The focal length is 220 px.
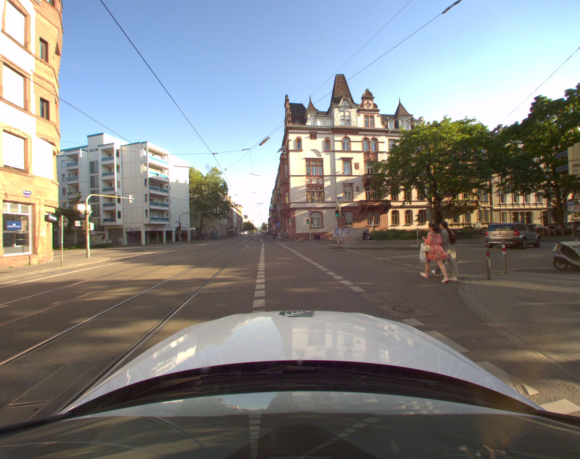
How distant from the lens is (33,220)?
12.7 m

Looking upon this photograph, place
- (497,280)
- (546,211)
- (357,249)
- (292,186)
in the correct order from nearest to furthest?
(497,280) → (357,249) → (292,186) → (546,211)

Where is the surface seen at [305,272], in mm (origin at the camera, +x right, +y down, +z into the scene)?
(416, 1549, 7711)

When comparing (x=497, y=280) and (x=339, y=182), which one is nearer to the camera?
(x=497, y=280)

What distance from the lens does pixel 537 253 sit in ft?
36.6

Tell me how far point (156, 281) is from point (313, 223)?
2762 cm

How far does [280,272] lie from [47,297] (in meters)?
6.37

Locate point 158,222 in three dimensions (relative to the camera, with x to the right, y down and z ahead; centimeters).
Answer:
(-2531, -100, 4054)

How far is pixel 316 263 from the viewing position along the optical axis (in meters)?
9.80

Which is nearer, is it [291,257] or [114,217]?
[291,257]

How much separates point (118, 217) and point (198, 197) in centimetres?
2348

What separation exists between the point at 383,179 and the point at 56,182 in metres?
29.9

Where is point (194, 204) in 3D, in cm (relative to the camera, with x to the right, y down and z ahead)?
(-2957, -683, 6457)

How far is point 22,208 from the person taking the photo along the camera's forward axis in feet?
40.1

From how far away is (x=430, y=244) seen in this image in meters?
6.38

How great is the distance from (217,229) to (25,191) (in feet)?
177

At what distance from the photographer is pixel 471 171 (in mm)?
19788

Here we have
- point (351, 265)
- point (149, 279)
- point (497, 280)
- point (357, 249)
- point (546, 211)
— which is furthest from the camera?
point (546, 211)

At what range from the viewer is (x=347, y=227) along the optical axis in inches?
1324

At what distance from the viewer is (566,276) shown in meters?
6.05

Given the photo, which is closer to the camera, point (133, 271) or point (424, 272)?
point (424, 272)

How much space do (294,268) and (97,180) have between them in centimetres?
4765

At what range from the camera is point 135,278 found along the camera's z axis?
25.9ft
